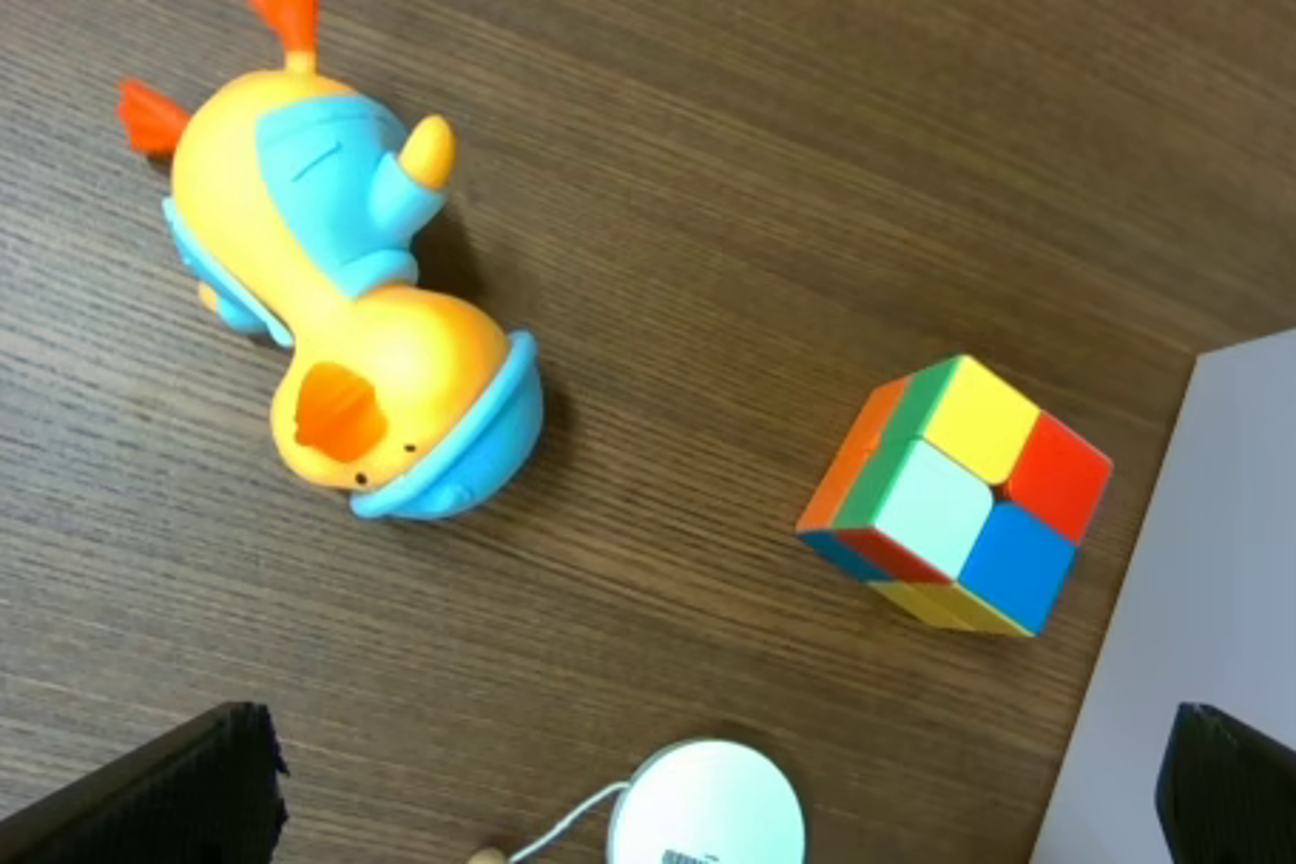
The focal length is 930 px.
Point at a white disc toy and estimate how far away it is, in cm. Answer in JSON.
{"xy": [709, 834], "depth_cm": 22.7}
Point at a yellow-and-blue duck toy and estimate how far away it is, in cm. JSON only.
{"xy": [353, 279], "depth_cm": 19.0}
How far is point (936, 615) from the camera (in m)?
0.25
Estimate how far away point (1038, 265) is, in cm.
29.3
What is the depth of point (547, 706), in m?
0.23
